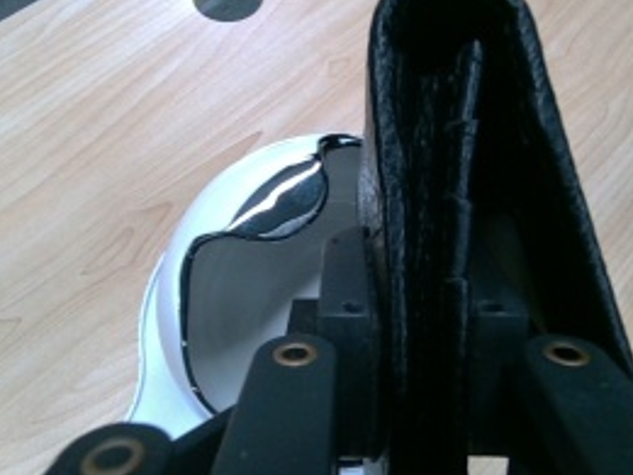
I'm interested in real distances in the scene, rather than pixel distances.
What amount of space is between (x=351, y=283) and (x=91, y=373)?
0.23m

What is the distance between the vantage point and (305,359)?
0.238ft

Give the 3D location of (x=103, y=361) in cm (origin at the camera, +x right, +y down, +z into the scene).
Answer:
(-10.9, 6.4, 27.7)

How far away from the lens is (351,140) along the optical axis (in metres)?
0.21

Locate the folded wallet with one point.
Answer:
(463, 142)

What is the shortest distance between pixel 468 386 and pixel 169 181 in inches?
10.76

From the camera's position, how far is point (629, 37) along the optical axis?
14.69 inches

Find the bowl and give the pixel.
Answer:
[164, 315]

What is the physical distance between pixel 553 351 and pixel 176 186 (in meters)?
0.28

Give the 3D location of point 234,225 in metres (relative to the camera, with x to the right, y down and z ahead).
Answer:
(-0.027, -0.004, 0.181)

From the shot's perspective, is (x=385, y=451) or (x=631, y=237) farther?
(x=631, y=237)

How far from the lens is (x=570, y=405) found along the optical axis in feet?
0.20

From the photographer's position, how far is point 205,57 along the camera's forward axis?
14.11 inches

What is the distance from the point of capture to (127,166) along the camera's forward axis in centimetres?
32.4

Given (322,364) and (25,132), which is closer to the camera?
(322,364)

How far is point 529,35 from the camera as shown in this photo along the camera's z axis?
0.280 ft

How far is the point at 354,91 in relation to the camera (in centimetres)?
34.9

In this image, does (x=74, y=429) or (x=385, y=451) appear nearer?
(x=385, y=451)

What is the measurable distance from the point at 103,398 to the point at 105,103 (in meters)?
0.18
